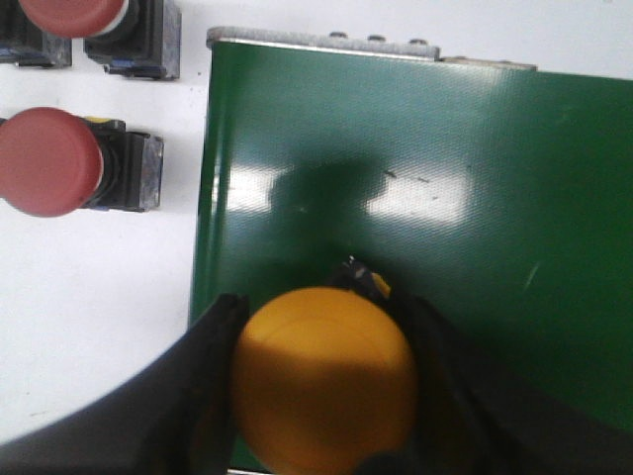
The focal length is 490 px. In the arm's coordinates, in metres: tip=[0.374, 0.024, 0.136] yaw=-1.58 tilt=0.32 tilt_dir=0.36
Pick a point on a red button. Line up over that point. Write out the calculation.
Red button: at (51, 162)
Where the gripper would land: (315, 356)
Error right in the image: about -0.096 m
Error up in the image: about 0.045 m
Image right, in the arm's axes = (cos(yaw), sin(yaw)) = (cos(-1.58), sin(-1.58)) = (-0.009, -1.000)
Image up, in the arm's axes = (-sin(yaw), cos(yaw)) = (1.000, -0.009)
Move = error right * image right + error up * image up = -0.096 * (-0.009, -1.000) + 0.045 * (1.000, -0.009) = (0.046, 0.096) m
Goal = tip + move = (0.374, 0.024) + (0.046, 0.096) = (0.420, 0.120) m
Distance to move = sqrt(0.046^2 + 0.096^2) = 0.106 m
Lined up already (within 0.02 m)? 0.106 >= 0.02, so no
